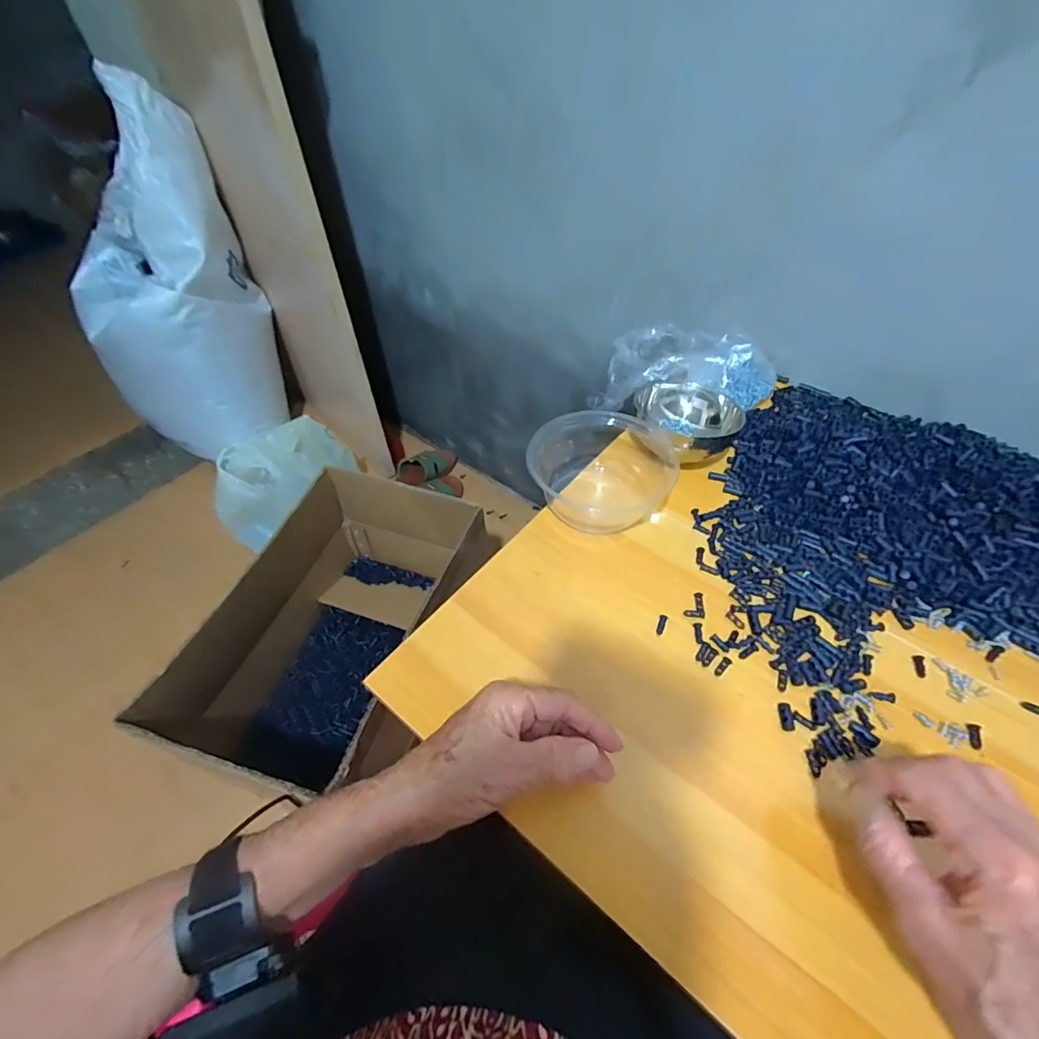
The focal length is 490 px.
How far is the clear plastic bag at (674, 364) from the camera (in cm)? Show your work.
Endpoints: (607, 368), (774, 370)
Actual size ≈ 21.8 cm
Apparent size = √((774 − 607)² + (370 − 368)²) = 167 px
Depth = focal length × actual size / apparent size = 490 × 21.8 / 167 = 64.0 cm
